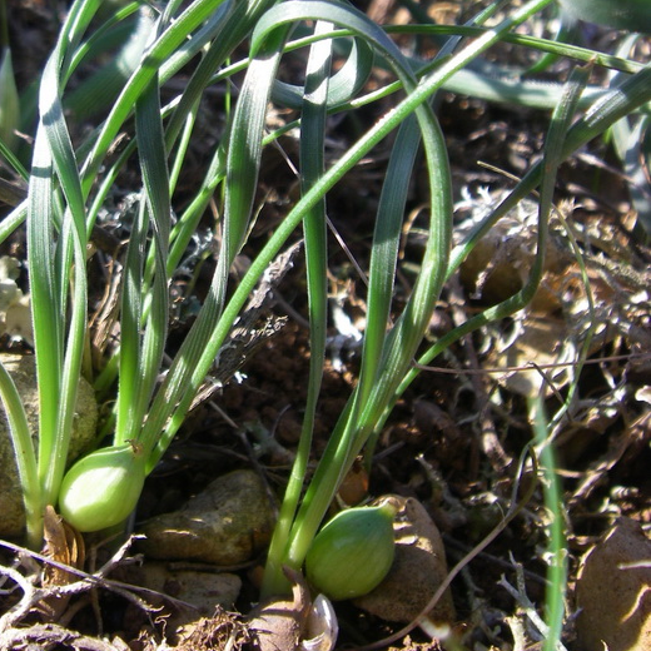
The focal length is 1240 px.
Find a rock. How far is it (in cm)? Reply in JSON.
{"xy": [215, 523], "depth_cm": 17.8}
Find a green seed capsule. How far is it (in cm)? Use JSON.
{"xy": [352, 552], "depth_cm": 16.8}
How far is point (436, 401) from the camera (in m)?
0.205
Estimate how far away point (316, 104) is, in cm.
16.9
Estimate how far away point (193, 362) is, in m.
0.169
